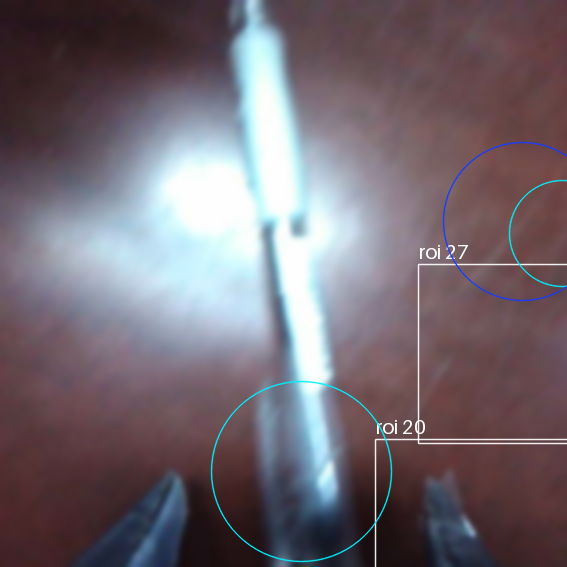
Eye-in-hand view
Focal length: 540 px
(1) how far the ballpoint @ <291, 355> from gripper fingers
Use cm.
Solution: 2.8 cm
